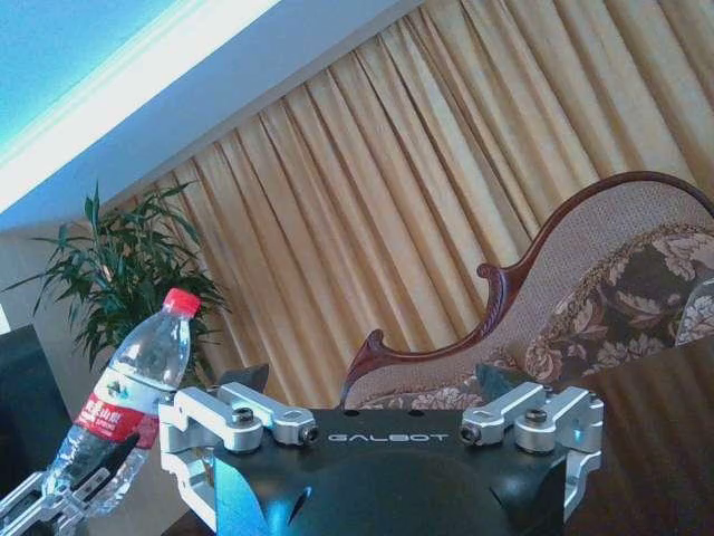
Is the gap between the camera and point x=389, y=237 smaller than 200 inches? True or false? True.
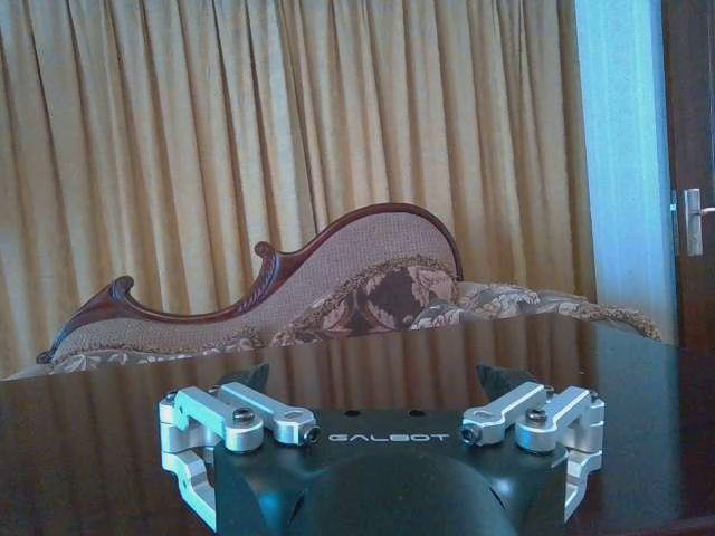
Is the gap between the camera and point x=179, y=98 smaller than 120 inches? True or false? True.
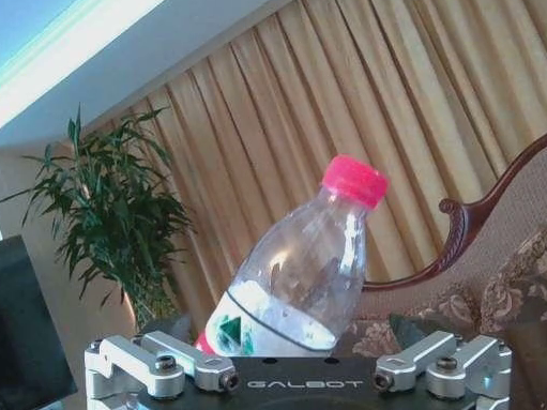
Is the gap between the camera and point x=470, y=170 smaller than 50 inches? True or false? False.
